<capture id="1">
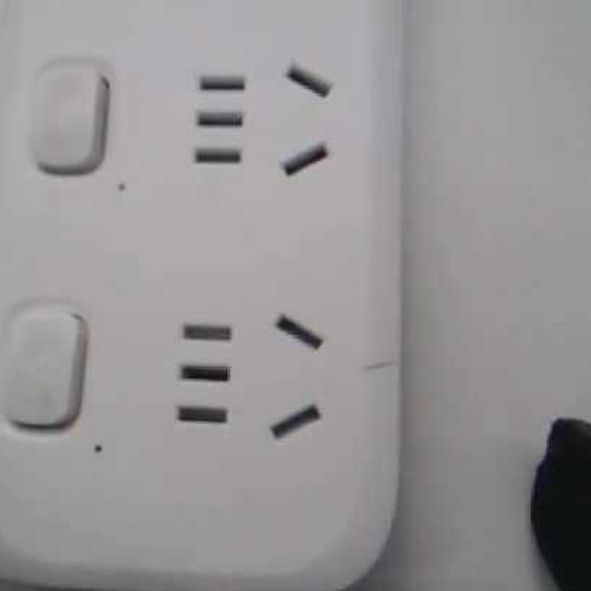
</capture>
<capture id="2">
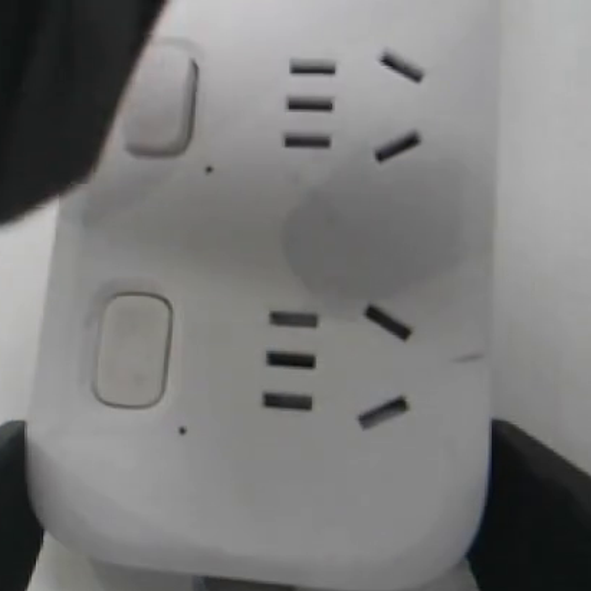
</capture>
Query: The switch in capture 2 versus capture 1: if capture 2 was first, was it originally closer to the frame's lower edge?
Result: Yes.
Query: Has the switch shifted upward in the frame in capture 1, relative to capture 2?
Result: Yes.
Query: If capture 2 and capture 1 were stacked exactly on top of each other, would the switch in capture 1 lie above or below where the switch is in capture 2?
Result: Above.
